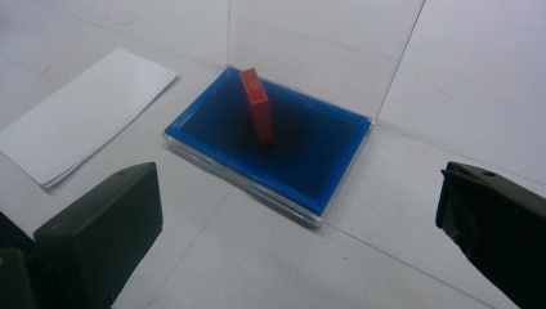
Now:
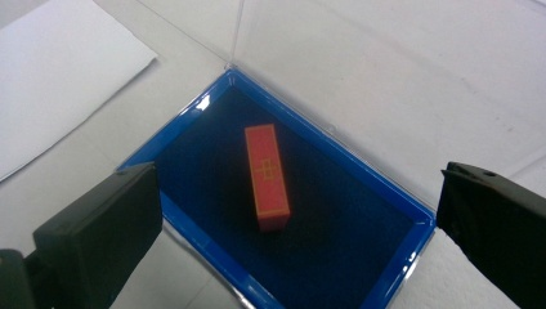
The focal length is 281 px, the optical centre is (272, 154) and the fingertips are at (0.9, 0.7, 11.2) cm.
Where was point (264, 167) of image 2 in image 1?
[252, 84]
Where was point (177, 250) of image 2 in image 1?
[208, 176]
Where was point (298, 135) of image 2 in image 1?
[276, 96]
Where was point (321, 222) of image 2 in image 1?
[297, 136]
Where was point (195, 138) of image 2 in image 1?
[211, 107]
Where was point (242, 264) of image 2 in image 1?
[252, 166]
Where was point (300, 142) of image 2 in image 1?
[278, 99]
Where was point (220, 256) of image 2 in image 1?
[237, 163]
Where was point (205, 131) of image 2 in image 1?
[217, 103]
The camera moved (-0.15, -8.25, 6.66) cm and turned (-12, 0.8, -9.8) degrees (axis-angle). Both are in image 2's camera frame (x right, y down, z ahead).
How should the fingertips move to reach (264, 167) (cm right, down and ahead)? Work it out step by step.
Match in image 1: (252, 84)
Lens distortion: small
Corrected for the turn = (252, 84) rotated by (12, -0.8, 9.8) degrees = (265, 14)
Disparity in y = 14 - 167 = -153 px
Pixels from centre = 14 - 154 = -140 px
Depth = (focal length × move down - pixels from centre × move ahead) / disparity = (281 × (-8.25) - (-140) × 6.66) / (-153) = (-2318.25 - (-932.4)) / (-153) = -1385.85 / (-153) = 9.1 cm
Right of the camera = (x - centre x) × depth / focal length = (264 - 272) × 9.1 / 281 = -0.3 cm
Down from the camera = (y - centre y) × depth / focal length = (167 - 154) × 9.1 / 281 = 0.4 cm
Offset = (right, down, depth) - fingertips = (-0.3, 0.4, 9.1) - (0.9, 0.7, 11.2) = (-1.2, -0.3, -2.1) cm
Between the fingers? yes
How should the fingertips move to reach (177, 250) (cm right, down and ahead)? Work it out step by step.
Match in image 1: (208, 176)
Lens distortion: small
Corrected for the turn = (208, 176) rotated by (12, -0.8, 9.8) degrees = (205, 105)
Disparity in y = 105 - 250 = -145 px
Pixels from centre = 105 - 154 = -49 px
Depth = (focal length × move down - pixels from centre × move ahead) / disparity = (281 × (-8.25) - (-49) × 6.66) / (-145) = (-2318.25 - (-326.34)) / (-145) = -1991.91 / (-145) = 13.7 cm
Right of the camera = (x - centre x) × depth / focal length = (177 - 272) × 13.7 / 281 = -4.6 cm
Down from the camera = (y - centre y) × depth / focal length = (250 - 154) × 13.7 / 281 = 4.7 cm
Offset = (right, down, depth) - fingertips = (-4.6, 4.7, 13.7) - (0.9, 0.7, 11.2) = (-5.5, 4.0, 2.5) cm
Between the fingers? no
